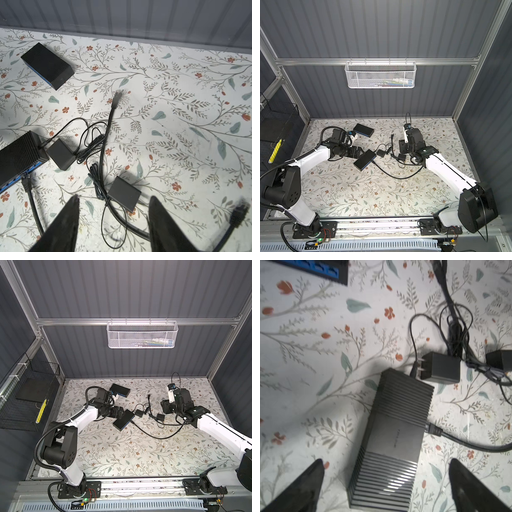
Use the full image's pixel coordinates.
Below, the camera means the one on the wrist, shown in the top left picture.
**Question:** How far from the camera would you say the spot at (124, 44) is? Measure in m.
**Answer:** 0.401 metres

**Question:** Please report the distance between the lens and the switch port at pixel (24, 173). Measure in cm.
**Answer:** 25.9 centimetres

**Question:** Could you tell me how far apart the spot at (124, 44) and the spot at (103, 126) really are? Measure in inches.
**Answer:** 9.5 inches

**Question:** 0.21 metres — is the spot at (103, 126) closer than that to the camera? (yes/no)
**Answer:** no

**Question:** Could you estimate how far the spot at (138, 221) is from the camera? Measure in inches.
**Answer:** 9.7 inches

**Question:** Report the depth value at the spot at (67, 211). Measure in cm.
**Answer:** 7.6 centimetres

